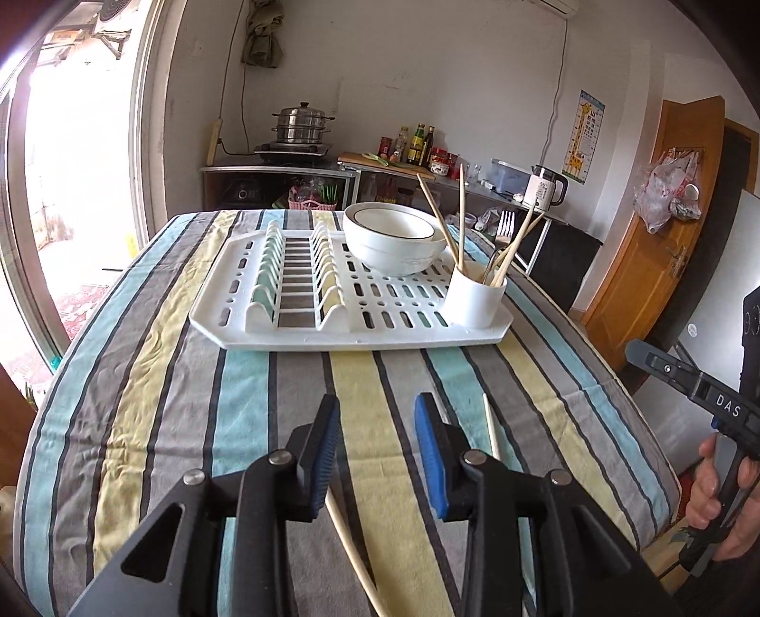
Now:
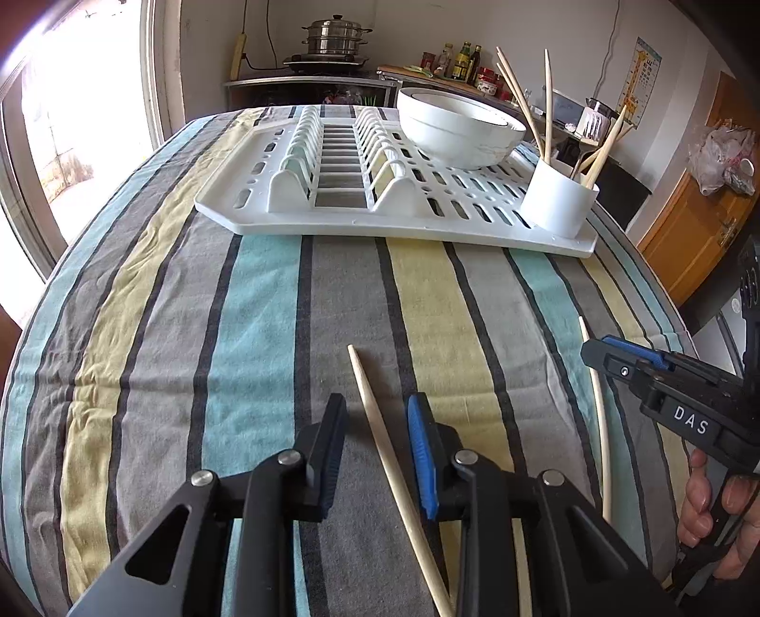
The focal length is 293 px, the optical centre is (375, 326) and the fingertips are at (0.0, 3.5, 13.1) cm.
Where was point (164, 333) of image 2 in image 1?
[177, 418]
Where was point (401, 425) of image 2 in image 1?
[338, 481]
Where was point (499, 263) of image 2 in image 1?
[417, 361]
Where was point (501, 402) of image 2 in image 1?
[407, 462]
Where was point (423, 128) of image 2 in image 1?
[362, 249]
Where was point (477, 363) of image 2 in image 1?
[390, 437]
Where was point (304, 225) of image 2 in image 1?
[270, 345]
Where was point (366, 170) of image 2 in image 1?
[317, 289]
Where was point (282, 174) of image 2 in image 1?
[252, 306]
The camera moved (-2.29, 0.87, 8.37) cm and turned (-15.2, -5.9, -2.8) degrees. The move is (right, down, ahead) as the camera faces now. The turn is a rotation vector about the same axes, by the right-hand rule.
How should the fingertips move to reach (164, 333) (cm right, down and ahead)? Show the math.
In image 1: (177, 418)
Lens distortion: too large to triangulate
Depth ≈ 13.4 cm
Right of the camera ≈ -12.0 cm
Down from the camera ≈ 0.4 cm
From the fingertips = (right, down, depth) − fingertips = (-12.0, 0.4, 13.4) − (0.0, 3.5, 13.1) = (-12.0, -3.1, 0.3) cm
Between the fingers? no
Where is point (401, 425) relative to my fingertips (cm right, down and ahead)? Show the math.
In image 1: (338, 481)
Lens distortion: too large to triangulate
Depth ≈ 12.7 cm
Right of the camera ≈ 1.2 cm
Down from the camera ≈ 4.5 cm
From the fingertips = (right, down, depth) − fingertips = (1.2, 4.5, 12.7) − (0.0, 3.5, 13.1) = (1.2, 1.0, -0.4) cm
Between the fingers? yes
